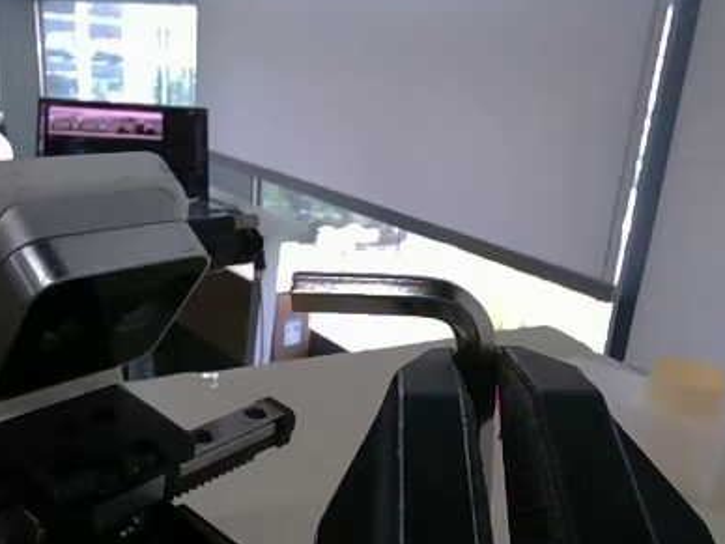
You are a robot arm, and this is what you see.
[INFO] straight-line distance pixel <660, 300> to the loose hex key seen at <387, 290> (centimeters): 92.4
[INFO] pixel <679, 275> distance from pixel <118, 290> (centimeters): 89.3
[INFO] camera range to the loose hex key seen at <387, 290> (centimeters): 10.0
